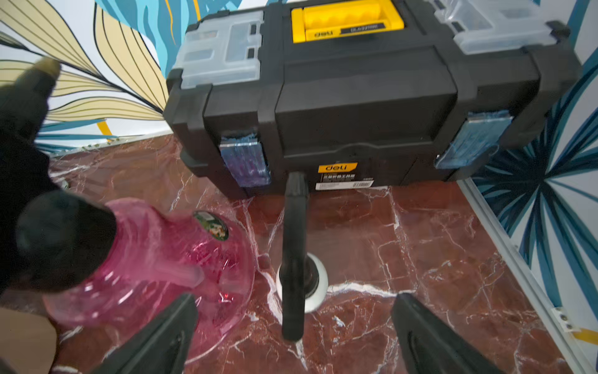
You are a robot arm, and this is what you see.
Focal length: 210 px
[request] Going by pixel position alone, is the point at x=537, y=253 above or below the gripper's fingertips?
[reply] above
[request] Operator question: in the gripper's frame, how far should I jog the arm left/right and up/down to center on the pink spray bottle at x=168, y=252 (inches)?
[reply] left 3.6, then down 0.8
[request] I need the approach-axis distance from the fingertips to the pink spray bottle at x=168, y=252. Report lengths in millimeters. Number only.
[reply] 50
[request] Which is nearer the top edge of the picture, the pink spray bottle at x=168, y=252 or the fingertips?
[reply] the pink spray bottle at x=168, y=252
